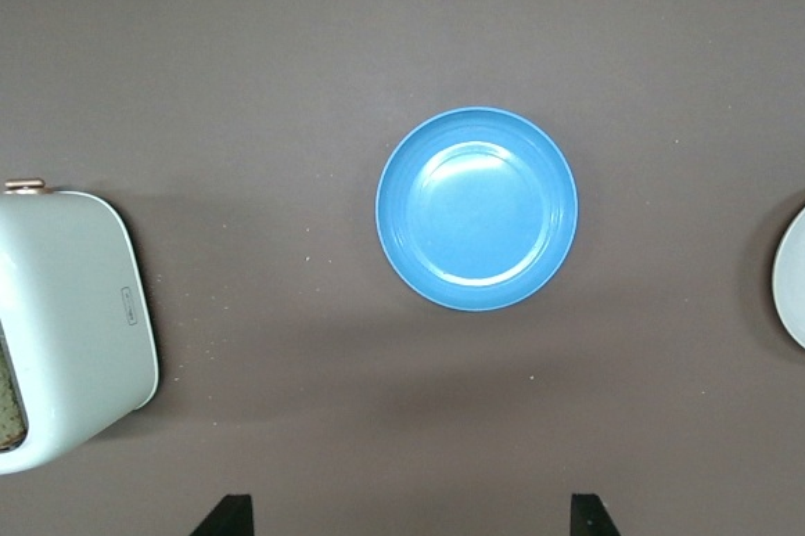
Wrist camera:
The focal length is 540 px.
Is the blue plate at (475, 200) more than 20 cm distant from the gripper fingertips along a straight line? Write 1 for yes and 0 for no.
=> 1
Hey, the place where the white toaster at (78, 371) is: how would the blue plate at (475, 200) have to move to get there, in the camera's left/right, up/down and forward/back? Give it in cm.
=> 33.4 to the left, 16.0 down, 9.7 back
